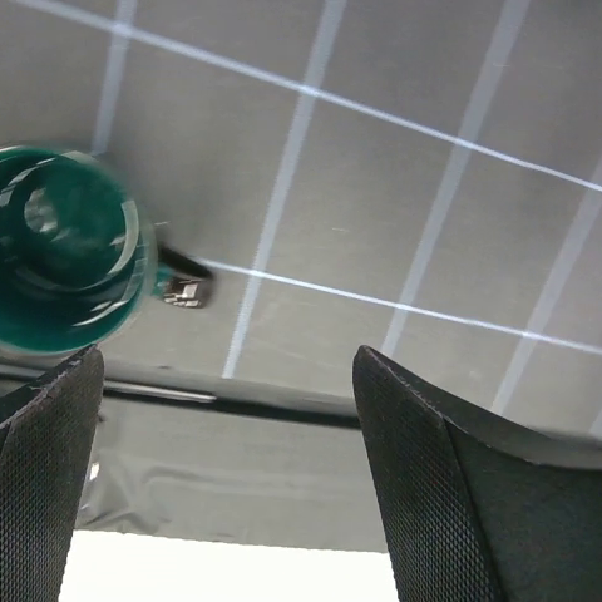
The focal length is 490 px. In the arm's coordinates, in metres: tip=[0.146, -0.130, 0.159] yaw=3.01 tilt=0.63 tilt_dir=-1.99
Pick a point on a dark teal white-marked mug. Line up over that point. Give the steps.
Dark teal white-marked mug: pixel (43, 257)
Going straight down, the gripper lands at: (192, 294)
Gap right in the image ≈ -0.075 m
Gap up in the image ≈ 0.008 m
Image right, in the arm's axes = (cos(yaw), sin(yaw)) = (cos(3.01), sin(3.01)) = (-0.991, 0.131)
Image up, in the arm's axes = (-sin(yaw), cos(yaw)) = (-0.131, -0.991)
Move = gap right × image right + gap up × image up = -0.075 × (-0.991, 0.131) + 0.008 × (-0.131, -0.991) = (0.073, -0.018) m
Target = tip + move = (0.146, -0.130) + (0.073, -0.018) = (0.219, -0.148) m
Length of the move = √(0.073² + (-0.018)²) = 0.075 m
Lined up to begin with (within 0.02 m)? 0.075 ≥ 0.02, so no
